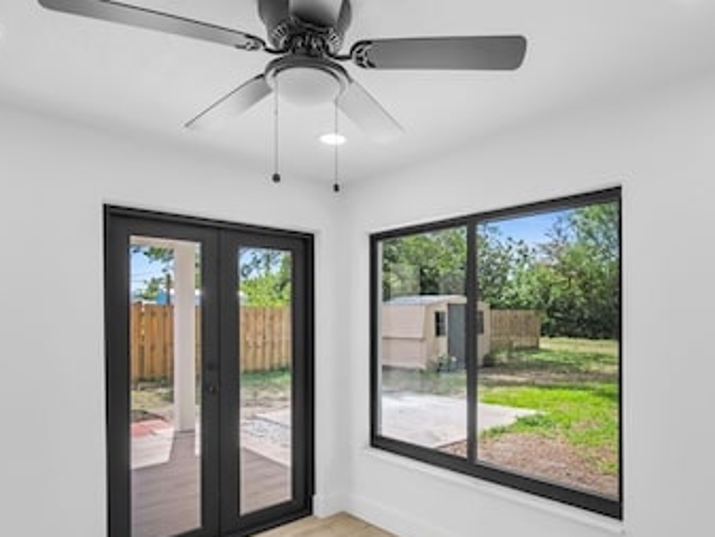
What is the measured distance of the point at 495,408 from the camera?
329 centimetres

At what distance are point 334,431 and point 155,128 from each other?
92.3 inches

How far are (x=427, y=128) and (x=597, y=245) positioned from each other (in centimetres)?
114

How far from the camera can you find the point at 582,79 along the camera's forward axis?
2.23m

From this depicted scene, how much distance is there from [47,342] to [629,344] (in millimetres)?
2847

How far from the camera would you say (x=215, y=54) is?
2155mm

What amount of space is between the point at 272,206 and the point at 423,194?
1.04m

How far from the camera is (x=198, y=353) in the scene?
135 inches

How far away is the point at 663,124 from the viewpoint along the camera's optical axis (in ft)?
7.20

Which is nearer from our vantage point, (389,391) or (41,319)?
(41,319)

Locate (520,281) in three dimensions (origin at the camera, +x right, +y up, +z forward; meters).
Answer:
(1.06, -0.09, 3.20)

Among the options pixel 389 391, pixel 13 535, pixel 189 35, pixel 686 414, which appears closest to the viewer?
pixel 189 35

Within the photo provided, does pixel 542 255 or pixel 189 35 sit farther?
pixel 542 255

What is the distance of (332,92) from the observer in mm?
1695

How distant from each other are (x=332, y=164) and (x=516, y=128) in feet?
4.16

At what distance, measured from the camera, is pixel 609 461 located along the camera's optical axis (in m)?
3.05

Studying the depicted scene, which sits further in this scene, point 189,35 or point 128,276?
point 128,276

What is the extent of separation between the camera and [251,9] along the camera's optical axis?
1848 mm

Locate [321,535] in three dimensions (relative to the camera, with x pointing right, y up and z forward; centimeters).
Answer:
(-22, -180, 343)

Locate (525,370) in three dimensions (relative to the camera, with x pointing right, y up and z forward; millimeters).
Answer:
(1142, -690, 3347)

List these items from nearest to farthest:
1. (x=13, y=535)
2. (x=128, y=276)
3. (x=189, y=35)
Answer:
(x=189, y=35), (x=13, y=535), (x=128, y=276)

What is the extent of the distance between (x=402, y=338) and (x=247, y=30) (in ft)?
7.70

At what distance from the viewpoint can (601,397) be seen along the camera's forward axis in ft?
9.79
